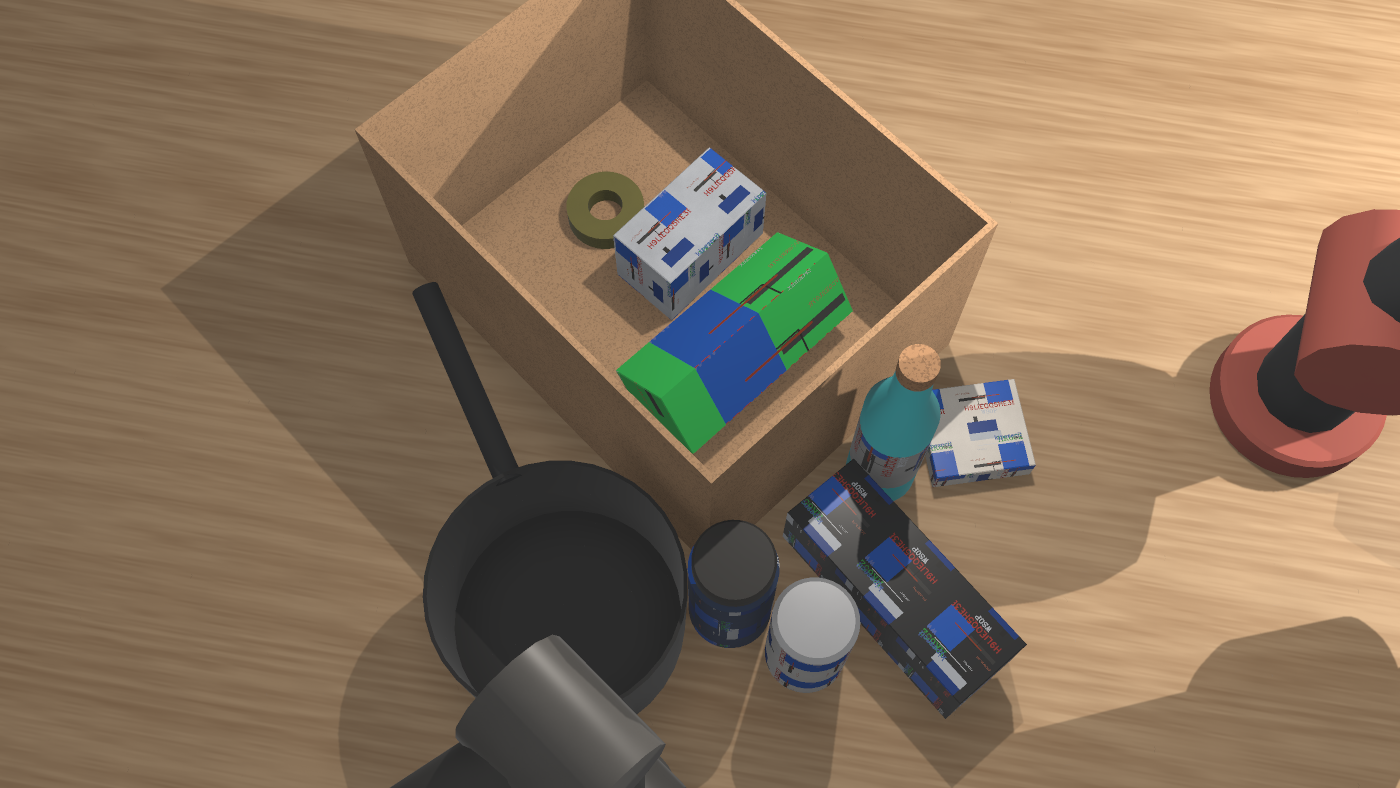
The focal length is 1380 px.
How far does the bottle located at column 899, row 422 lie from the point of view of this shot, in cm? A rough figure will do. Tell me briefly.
Close to 104cm.

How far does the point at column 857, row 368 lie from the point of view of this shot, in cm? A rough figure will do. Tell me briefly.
Close to 104cm.

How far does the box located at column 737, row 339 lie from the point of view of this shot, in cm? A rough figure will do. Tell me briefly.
Close to 115cm.

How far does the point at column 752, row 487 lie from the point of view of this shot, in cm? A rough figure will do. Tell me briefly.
Close to 107cm.

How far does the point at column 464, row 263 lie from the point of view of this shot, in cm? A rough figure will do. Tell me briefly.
Close to 110cm.

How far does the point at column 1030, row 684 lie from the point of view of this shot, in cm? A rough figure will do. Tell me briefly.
Close to 113cm.

